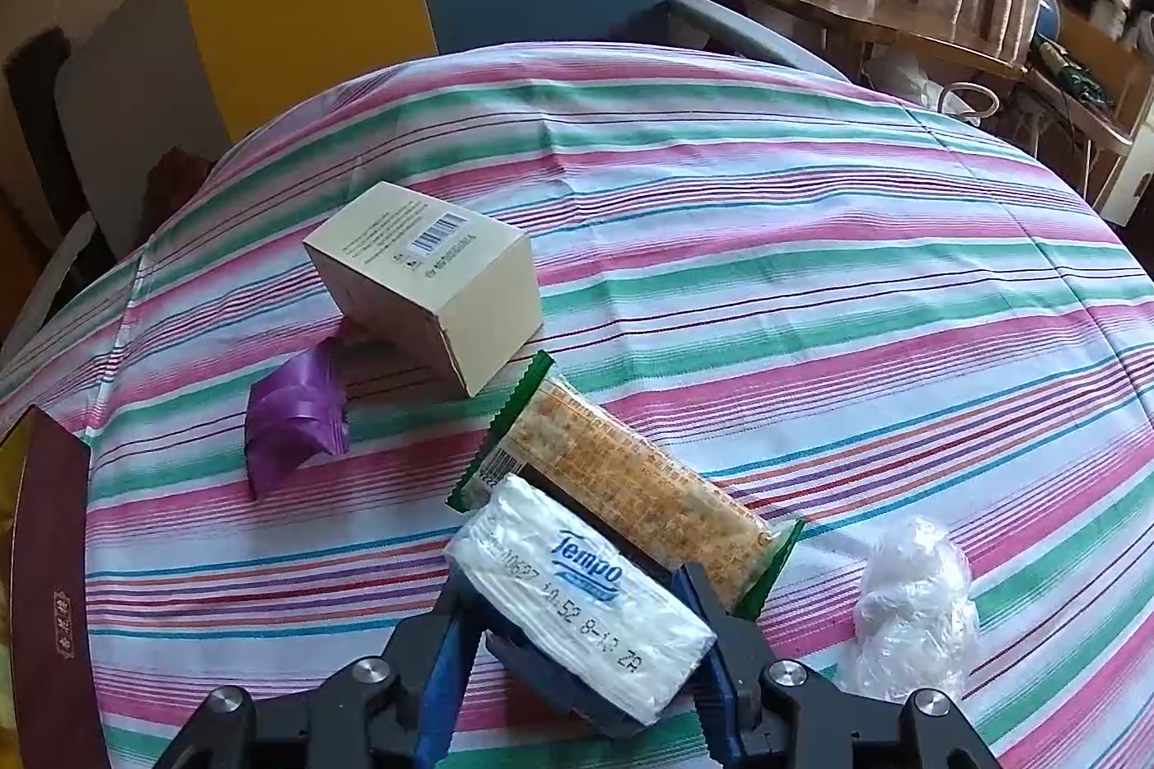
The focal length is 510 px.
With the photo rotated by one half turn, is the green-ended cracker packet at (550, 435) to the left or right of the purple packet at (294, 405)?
Left
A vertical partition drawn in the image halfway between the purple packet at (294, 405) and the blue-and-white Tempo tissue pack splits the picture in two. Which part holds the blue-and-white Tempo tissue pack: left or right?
Right
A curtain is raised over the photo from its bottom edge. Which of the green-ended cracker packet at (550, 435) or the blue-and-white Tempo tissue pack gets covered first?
The blue-and-white Tempo tissue pack
